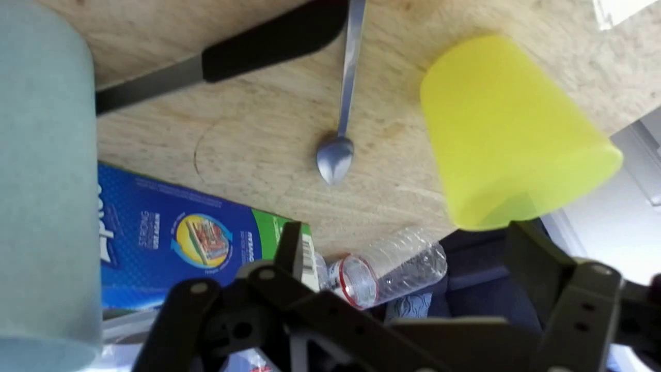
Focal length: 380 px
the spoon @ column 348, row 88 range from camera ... 8.2 in.
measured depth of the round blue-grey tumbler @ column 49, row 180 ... 4.4 in.
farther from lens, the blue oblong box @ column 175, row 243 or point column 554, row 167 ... The blue oblong box @ column 175, row 243.
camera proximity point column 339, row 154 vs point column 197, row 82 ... Point column 197, row 82.
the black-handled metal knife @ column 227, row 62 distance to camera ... 6.5 in.
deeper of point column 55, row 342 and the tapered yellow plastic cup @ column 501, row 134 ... The tapered yellow plastic cup @ column 501, row 134.
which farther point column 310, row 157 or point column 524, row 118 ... Point column 310, row 157.
